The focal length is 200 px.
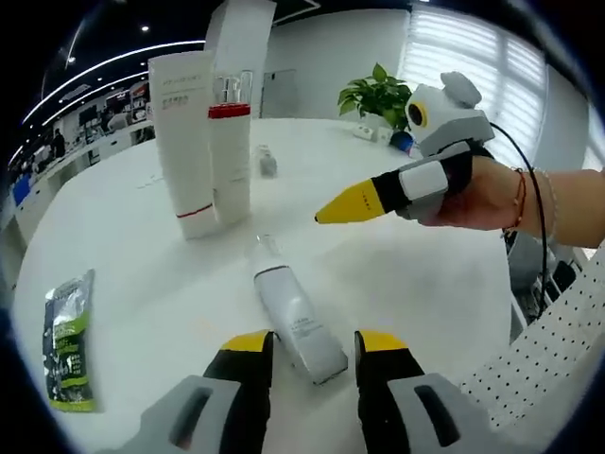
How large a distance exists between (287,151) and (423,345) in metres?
0.47

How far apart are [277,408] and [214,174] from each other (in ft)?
0.67

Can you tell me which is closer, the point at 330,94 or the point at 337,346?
the point at 337,346

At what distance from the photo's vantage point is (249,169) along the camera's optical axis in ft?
0.66

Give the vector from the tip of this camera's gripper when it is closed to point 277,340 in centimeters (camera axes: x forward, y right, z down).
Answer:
(0.1, -2.1, 2.0)

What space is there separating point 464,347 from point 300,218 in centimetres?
23.2

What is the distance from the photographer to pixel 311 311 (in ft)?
0.40

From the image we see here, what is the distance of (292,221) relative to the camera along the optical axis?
0.769 ft

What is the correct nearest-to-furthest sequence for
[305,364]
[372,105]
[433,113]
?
[305,364] < [433,113] < [372,105]

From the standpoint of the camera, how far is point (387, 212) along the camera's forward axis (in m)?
0.13

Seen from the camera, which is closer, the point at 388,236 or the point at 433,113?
the point at 433,113

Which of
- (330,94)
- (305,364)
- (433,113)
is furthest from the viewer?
(330,94)

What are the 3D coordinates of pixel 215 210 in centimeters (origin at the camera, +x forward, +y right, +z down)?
(19.5, -10.4, -3.2)

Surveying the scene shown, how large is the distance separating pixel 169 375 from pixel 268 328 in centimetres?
8.6

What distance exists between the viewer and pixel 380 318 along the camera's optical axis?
15.0 cm

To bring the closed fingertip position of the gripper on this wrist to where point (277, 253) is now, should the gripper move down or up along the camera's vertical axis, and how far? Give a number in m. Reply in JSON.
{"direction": "up", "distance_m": 0.040}

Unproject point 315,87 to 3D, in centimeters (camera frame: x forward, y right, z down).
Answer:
(213.5, 4.9, -206.6)

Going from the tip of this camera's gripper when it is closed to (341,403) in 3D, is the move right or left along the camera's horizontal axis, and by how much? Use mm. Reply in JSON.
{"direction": "right", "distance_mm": 22}

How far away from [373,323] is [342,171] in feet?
1.06

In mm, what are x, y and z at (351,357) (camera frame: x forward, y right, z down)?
(122, 28, 83)

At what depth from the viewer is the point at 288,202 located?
266mm

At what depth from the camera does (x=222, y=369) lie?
6.3 cm

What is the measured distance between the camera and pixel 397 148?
76.6 cm

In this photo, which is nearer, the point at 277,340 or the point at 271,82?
the point at 277,340

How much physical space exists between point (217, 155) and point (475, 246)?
39.5 centimetres

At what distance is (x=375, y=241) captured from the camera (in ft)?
0.74

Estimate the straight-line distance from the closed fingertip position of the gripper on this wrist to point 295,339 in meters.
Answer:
0.02
